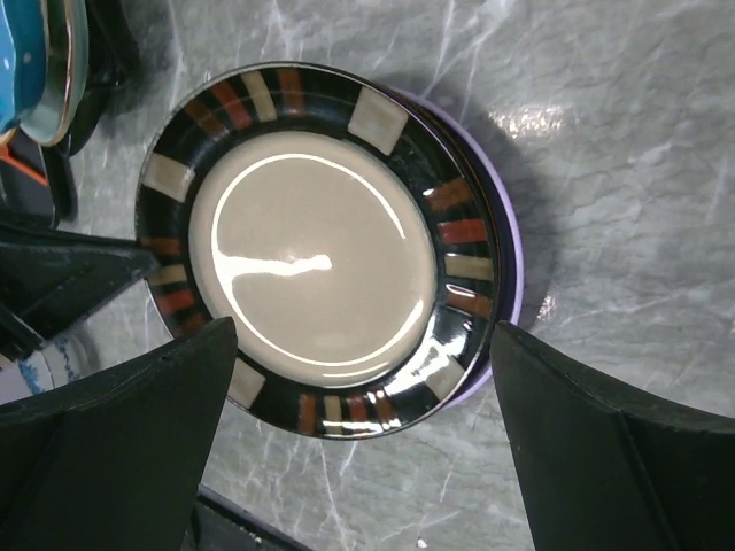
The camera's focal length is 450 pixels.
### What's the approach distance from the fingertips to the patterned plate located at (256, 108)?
0.138m

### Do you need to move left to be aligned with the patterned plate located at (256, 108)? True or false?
true

